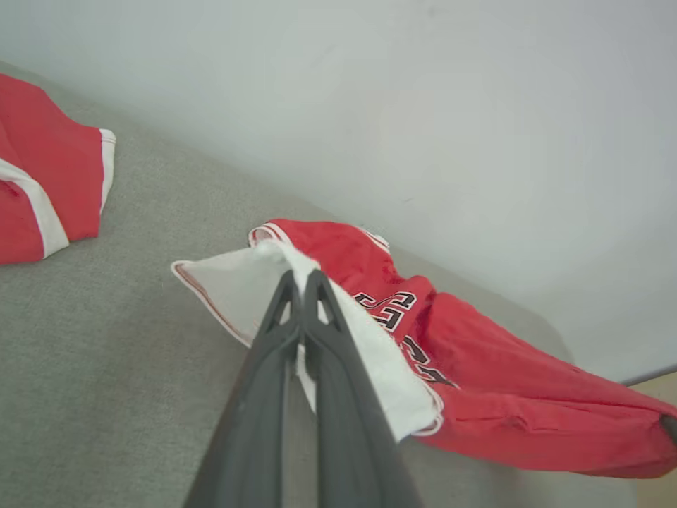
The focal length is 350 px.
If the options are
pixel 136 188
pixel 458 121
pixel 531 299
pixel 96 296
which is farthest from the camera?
pixel 531 299

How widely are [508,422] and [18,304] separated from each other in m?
0.324

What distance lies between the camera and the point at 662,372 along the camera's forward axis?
1298 millimetres

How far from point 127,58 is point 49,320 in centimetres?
39.4

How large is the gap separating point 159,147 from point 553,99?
1.768ft

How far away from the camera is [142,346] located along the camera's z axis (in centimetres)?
22.3

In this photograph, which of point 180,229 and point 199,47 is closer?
point 180,229

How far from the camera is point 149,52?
419 millimetres

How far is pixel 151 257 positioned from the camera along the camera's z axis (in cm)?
26.1

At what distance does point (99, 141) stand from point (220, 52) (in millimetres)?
227

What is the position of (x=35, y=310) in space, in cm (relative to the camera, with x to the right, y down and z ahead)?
(-19.0, 3.6, 19.4)

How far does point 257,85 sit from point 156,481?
46.1 cm

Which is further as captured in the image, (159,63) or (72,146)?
(159,63)

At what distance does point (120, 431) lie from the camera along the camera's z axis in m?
0.194

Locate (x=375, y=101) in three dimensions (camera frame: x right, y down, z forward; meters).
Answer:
(0.053, -0.219, 0.496)

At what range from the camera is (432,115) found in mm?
520

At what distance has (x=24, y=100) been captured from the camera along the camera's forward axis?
8.99 inches

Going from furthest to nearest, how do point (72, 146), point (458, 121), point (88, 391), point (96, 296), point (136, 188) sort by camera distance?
point (458, 121) > point (136, 188) > point (72, 146) > point (96, 296) > point (88, 391)

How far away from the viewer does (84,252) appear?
0.230 meters

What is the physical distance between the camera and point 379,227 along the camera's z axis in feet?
2.258

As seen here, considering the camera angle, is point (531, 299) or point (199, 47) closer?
point (199, 47)

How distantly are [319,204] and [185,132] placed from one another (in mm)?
259

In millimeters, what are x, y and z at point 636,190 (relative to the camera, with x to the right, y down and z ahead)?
(534, -115, 659)
